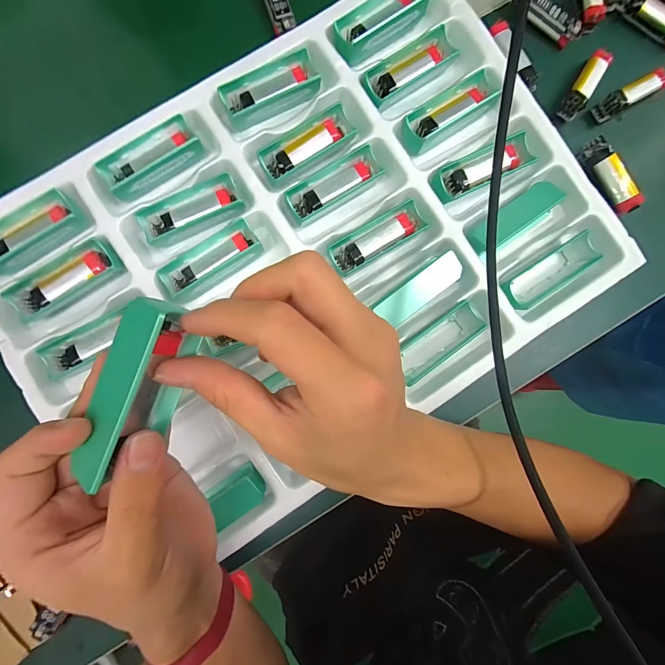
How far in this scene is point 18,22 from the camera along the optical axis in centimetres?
62.2

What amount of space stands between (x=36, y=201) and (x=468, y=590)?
0.413m

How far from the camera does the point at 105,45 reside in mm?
749

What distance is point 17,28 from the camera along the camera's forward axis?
0.623m

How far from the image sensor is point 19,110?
2.176 ft

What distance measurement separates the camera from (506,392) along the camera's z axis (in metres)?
0.197

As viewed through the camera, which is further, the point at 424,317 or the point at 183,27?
the point at 183,27

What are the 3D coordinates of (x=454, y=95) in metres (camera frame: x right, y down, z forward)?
(0.101, -0.196, 0.283)

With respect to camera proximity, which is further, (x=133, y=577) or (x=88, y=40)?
(x=88, y=40)

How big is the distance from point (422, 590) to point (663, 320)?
0.582m

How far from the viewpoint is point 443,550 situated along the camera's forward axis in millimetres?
266

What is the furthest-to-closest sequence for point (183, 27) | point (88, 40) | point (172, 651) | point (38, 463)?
point (183, 27) → point (88, 40) → point (172, 651) → point (38, 463)

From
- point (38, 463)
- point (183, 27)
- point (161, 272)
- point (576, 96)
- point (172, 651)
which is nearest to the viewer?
point (38, 463)

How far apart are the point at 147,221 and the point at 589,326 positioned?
38.4cm

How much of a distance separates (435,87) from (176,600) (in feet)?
1.316

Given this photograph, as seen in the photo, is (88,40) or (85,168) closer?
(85,168)

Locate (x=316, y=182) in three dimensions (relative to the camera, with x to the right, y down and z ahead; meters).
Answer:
(-0.013, -0.121, 0.275)

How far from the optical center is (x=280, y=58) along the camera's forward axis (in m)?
0.275

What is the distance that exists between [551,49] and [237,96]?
285 mm

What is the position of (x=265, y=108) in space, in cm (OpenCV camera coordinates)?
(-5.4, -18.2, 27.9)

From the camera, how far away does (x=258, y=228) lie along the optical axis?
0.935 ft

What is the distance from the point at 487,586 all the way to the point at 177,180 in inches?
14.54

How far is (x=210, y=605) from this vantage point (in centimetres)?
20.3
